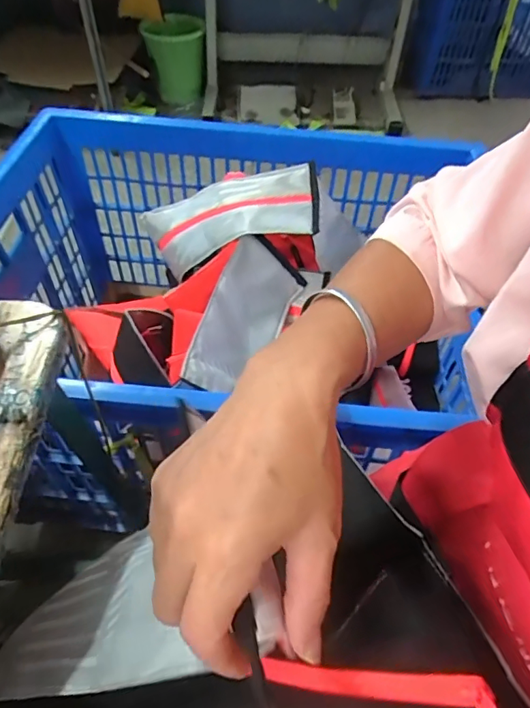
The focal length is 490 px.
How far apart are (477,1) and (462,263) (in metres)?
2.338

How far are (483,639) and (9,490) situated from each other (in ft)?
1.083

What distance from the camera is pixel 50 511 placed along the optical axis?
884 mm

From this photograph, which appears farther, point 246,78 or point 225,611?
point 246,78

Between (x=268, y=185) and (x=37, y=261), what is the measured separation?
455mm

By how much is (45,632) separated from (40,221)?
752mm

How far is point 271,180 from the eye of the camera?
743 millimetres

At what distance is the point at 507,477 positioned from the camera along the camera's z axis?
0.846 ft

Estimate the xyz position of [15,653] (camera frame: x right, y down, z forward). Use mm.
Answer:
(-168, 201, 333)

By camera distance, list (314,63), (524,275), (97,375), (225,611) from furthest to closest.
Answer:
1. (314,63)
2. (97,375)
3. (524,275)
4. (225,611)

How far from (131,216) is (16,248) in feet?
0.996

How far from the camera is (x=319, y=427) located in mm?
226

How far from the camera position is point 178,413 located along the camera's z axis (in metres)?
0.555

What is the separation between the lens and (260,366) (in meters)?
0.251

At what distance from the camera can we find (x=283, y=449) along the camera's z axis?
0.217 metres

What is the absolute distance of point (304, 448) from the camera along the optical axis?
22.0cm

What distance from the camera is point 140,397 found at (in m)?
0.541

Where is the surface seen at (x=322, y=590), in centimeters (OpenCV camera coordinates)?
(2.6, 10.7, 22.4)

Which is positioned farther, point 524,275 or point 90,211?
point 90,211

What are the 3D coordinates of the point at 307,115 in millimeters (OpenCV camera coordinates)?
(180, -1007, 2093)

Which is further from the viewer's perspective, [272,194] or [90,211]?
[90,211]

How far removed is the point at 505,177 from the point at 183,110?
7.141ft

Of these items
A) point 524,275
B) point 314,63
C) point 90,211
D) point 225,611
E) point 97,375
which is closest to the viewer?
point 225,611
